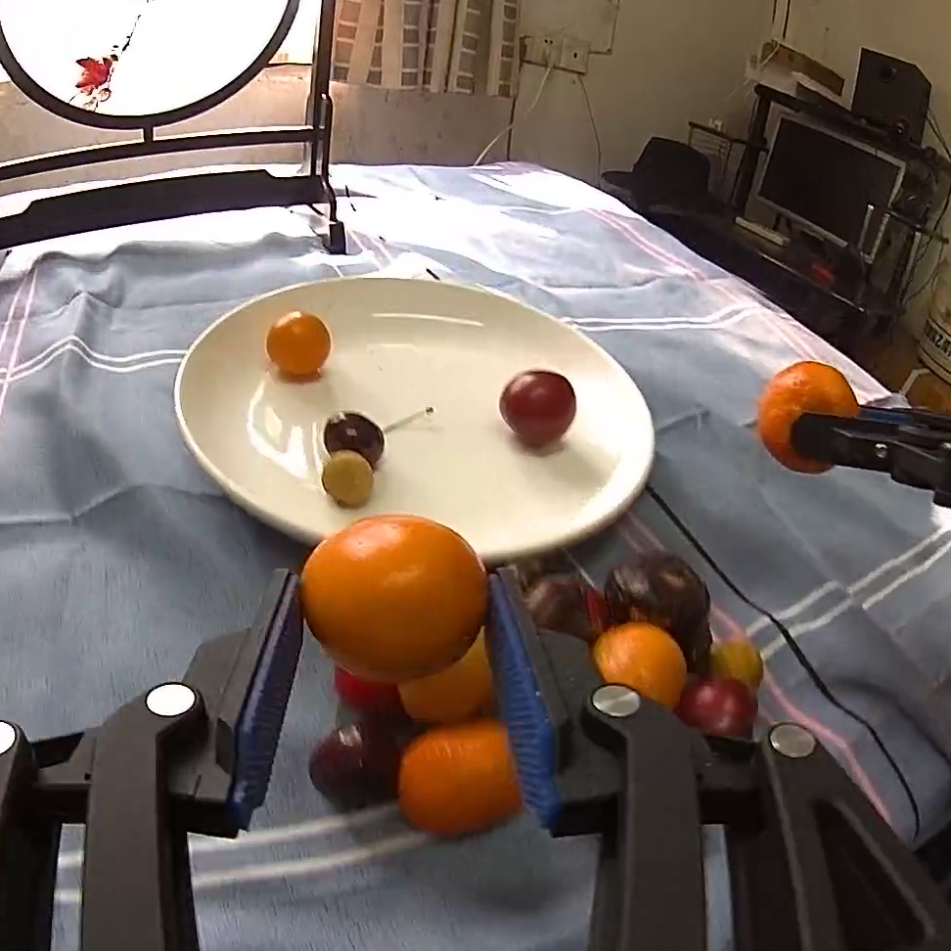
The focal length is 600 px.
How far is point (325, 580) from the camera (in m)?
0.114
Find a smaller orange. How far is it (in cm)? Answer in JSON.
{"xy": [640, 655], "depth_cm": 16.5}
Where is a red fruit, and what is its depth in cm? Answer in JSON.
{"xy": [536, 403], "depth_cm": 30.7}
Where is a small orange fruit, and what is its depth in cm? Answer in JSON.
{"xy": [455, 774], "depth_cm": 15.2}
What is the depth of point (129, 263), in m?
0.488
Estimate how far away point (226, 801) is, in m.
0.061
